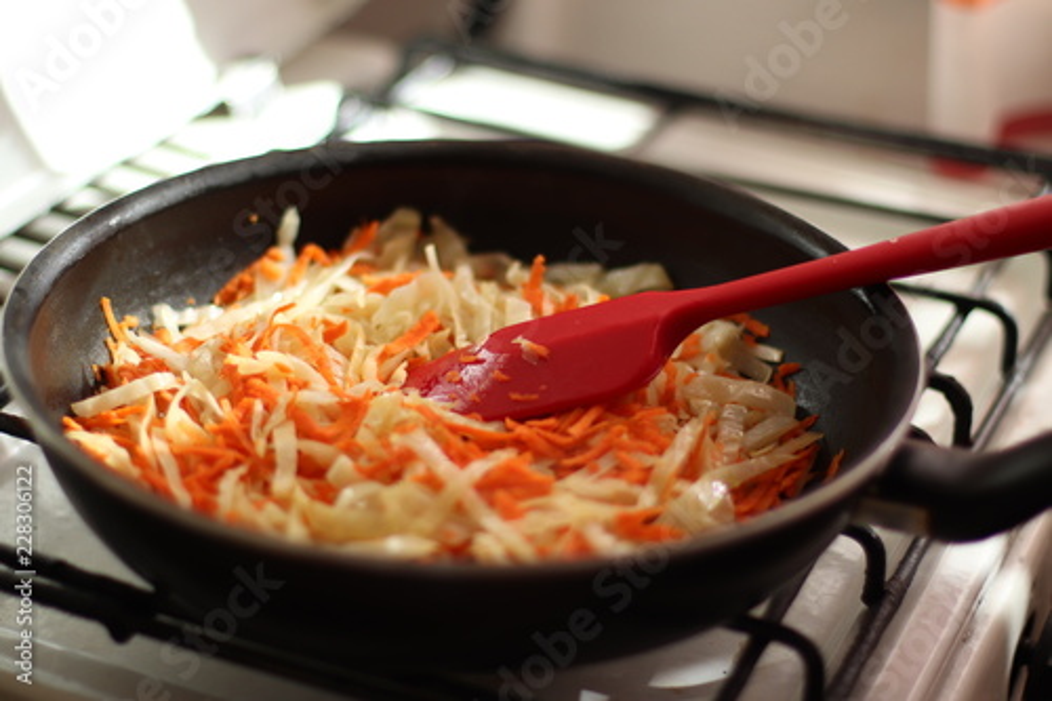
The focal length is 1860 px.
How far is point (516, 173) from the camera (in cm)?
60.6
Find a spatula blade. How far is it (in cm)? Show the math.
Location: (550, 363)
Endpoints: (405, 386), (661, 335)
Size in pixels = sqrt((661 - 405)**2 + (386 - 335)**2) = 261 px
Actual size ~ 7.5 cm
Depth = focal length * actual size / size in pixels = 1860 * 7.5 / 261 = 53.4 cm
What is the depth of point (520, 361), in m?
0.536
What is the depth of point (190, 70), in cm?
69.2
